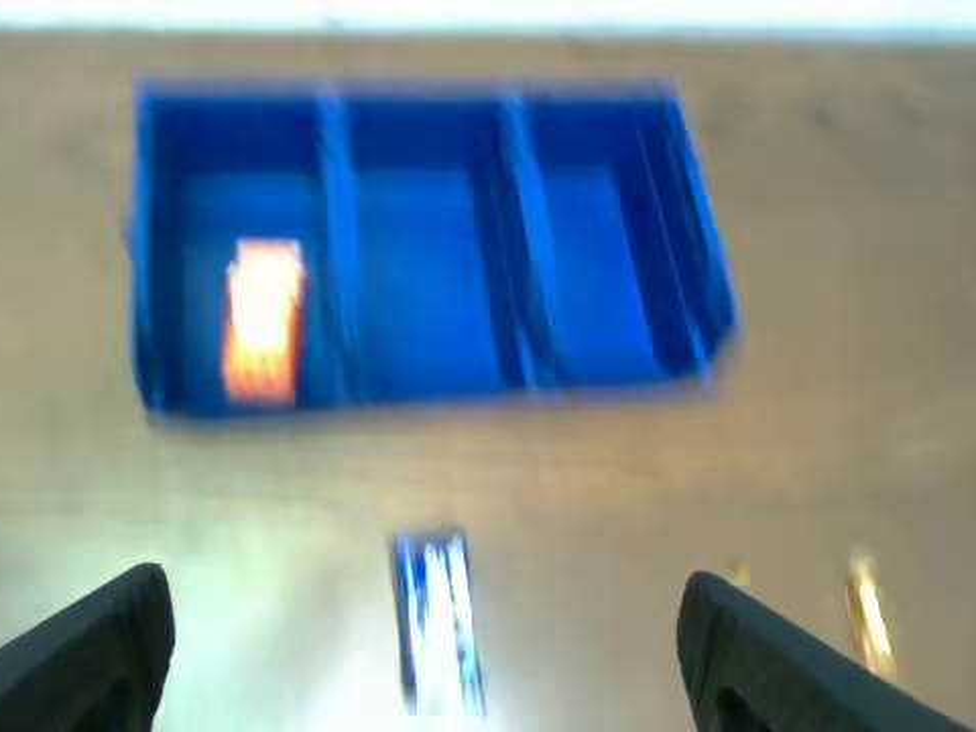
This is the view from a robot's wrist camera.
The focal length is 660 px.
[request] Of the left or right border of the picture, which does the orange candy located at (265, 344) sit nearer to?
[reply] Left.
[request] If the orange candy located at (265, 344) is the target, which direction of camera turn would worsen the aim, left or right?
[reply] Right.
